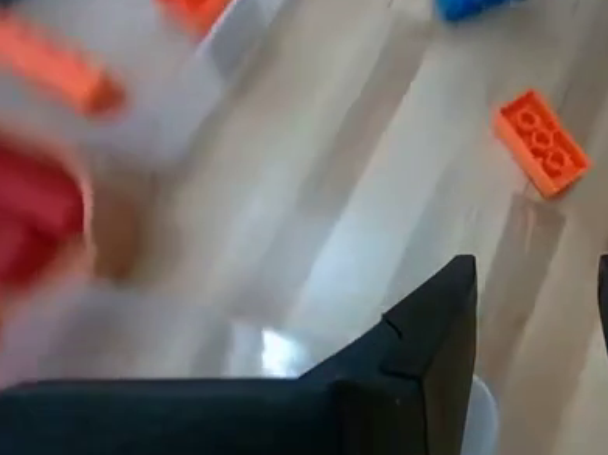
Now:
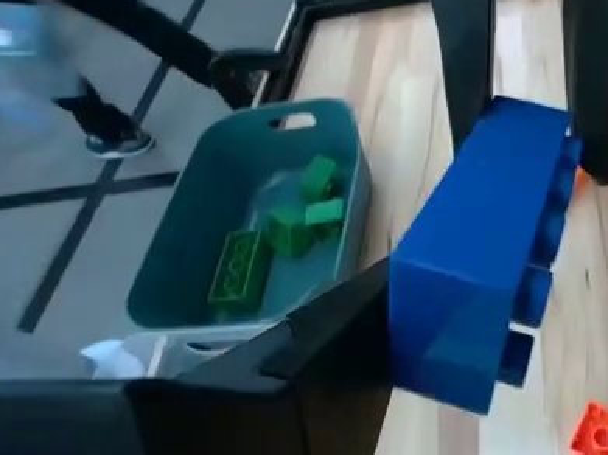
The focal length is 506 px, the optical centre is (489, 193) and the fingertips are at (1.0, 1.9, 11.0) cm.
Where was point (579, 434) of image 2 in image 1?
[511, 106]
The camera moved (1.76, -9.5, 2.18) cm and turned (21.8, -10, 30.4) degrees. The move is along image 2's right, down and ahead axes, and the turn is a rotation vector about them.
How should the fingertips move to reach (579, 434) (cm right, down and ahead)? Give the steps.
In image 1: (511, 106)
Lens distortion: small
With the camera's turn undone = (511, 106) rotated by (-21.8, 10, -30.4) degrees = (601, 269)
Disparity in y = 269 − 434 = -165 px
Pixels from centre = 269 − 193 = 76 px
Depth = (focal length × move down − pixels from centre × move ahead) ÷ disparity = (506 × (-9.5) − 76 × 2.18) ÷ (-165) = (-4807 − 165.68) ÷ (-165) = -4972.68 ÷ (-165) = 30.1 cm
Right of the camera = (x − centre x) × depth ÷ focal length = (579 − 489) × 30.1 ÷ 506 = 5.4 cm
Down from the camera = (y − centre y) × depth ÷ focal length = (434 − 193) × 30.1 ÷ 506 = 14.3 cm
From the fingertips = (right, down, depth) − fingertips = (5.4, 14.3, 30.1) − (1.0, 1.9, 11.0) = (4.4, 12.4, 19.1) cm
Between the fingers? no
